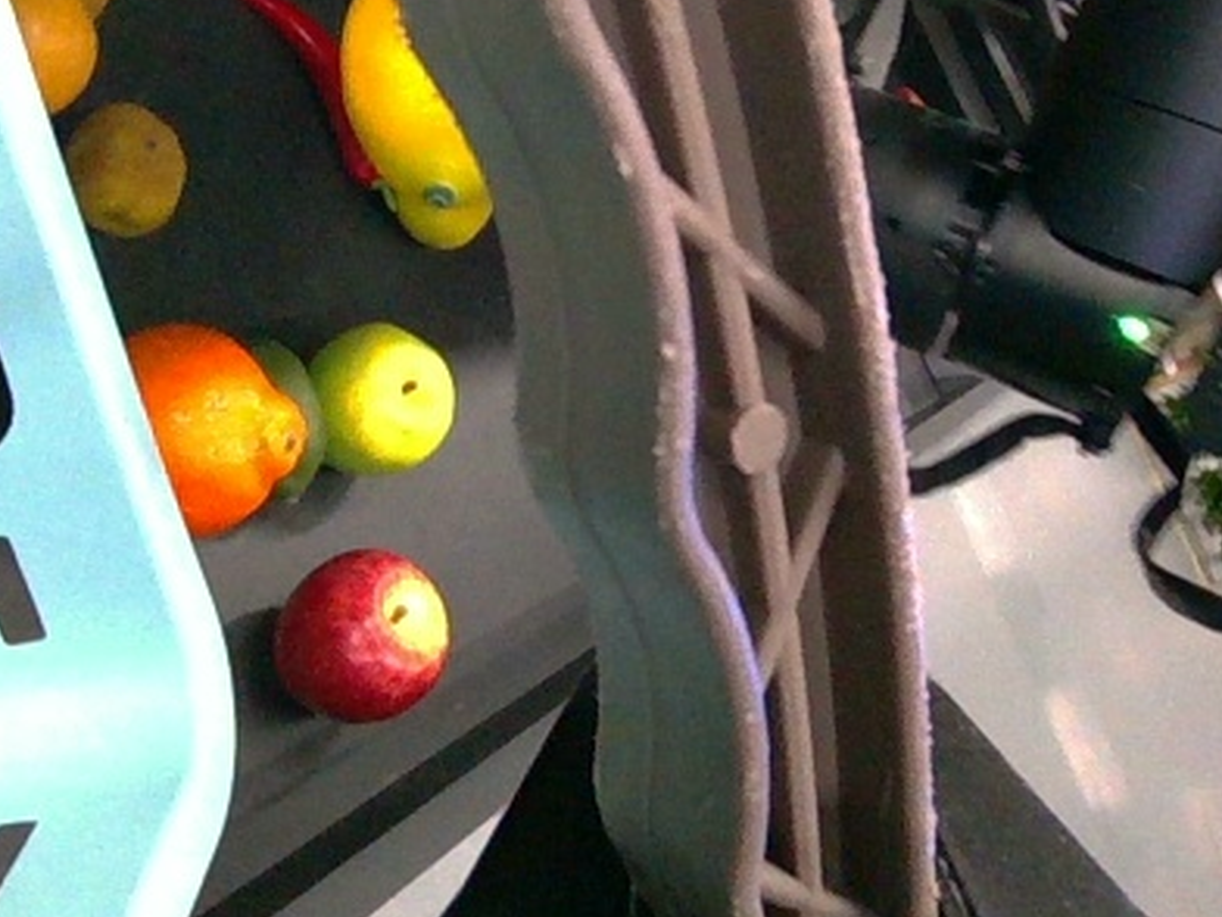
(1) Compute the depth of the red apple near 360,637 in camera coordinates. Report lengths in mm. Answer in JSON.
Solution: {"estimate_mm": 552}
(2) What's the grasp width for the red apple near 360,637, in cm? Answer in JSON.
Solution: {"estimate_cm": 7.7}
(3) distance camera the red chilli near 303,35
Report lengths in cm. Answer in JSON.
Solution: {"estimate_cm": 73.3}
